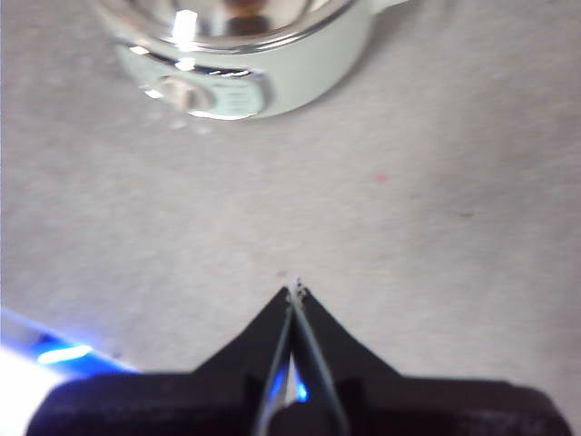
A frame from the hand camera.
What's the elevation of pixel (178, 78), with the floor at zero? Its height is 0.108m.
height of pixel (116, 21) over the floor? Its height is 0.134m.
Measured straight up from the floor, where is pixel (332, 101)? It's 0.000m up.
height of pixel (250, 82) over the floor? Its height is 0.107m.
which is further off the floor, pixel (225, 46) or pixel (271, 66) Pixel (225, 46) is higher.
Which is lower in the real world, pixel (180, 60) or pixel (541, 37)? It's pixel (541, 37).
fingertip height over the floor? I'd estimate 0.262m.
